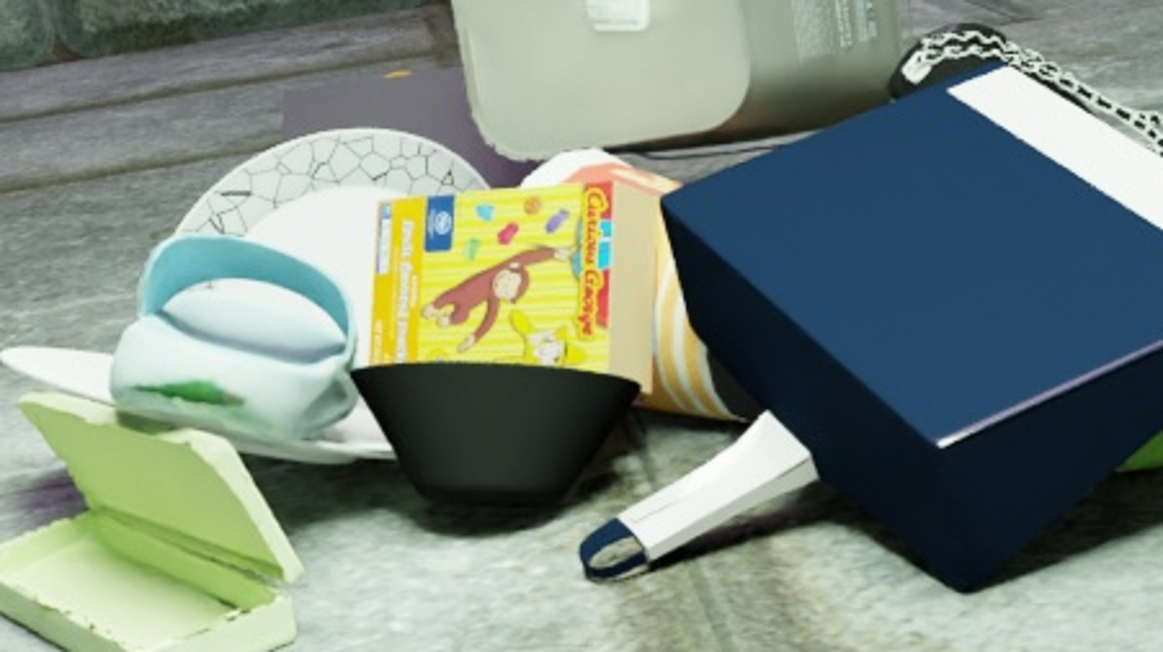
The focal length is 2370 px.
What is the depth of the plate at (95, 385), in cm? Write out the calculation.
Edge pixels: (4, 365), (386, 440)
True span parallel to the image plane ≈ 17.8 cm
Span in the image = √((386 − 4)² + (440 − 365)²) = 389 px
Distance from the camera = focal length × true span / span in the image = 2370 × 17.8 / 389 = 108.4 cm
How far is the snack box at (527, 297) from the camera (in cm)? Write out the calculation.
Edge pixels: (371, 281), (657, 281)
True span parallel to the image plane ≈ 12.9 cm
Span in the image = 657 − 371 = 286 px
Distance from the camera = focal length × true span / span in the image = 2370 × 12.9 / 286 = 106.9 cm
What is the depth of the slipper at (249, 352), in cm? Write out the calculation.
Edge pixels: (118, 340), (353, 338)
True span parallel to the image plane ≈ 10.0 cm
Span in the image = √((353 − 118)² + (340 − 338)²) = 235 px
Distance from the camera = focal length × true span / span in the image = 2370 × 10.0 / 235 = 100.9 cm
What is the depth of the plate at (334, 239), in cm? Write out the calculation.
Edge pixels: (482, 173), (347, 338)
True span parallel to the image plane ≈ 11.1 cm
Span in the image = √((482 − 347)² + (338 − 173)²) = 213 px
Distance from the camera = focal length × true span / span in the image = 2370 × 11.1 / 213 = 123.5 cm
